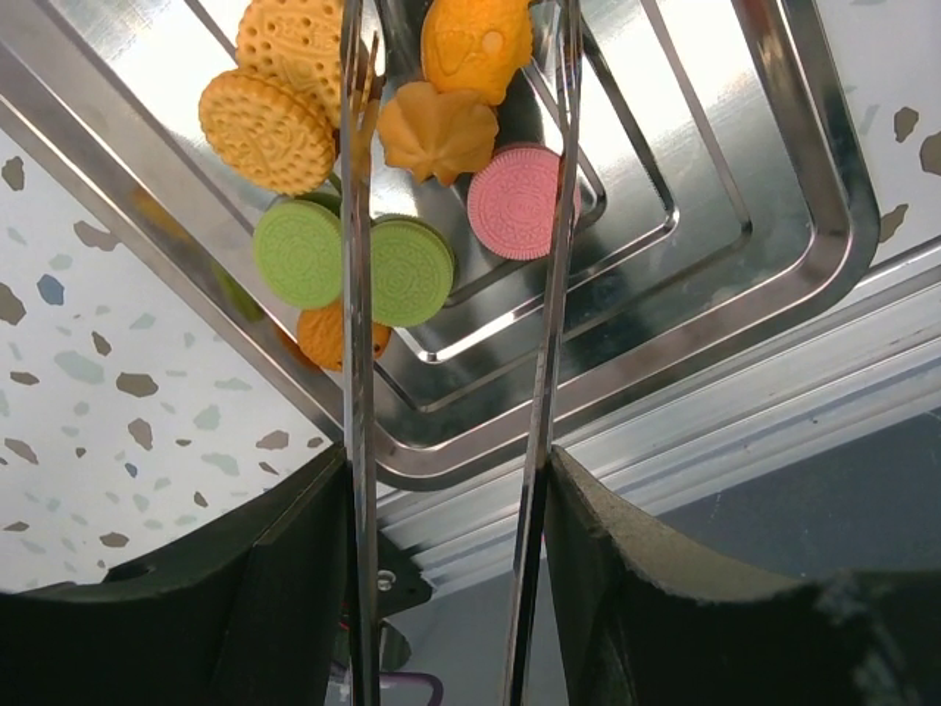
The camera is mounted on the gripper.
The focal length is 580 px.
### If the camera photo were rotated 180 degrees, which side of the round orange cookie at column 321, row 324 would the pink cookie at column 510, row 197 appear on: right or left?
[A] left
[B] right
[A] left

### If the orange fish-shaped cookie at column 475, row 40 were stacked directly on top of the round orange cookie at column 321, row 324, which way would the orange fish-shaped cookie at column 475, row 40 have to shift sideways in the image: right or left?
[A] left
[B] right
[A] left

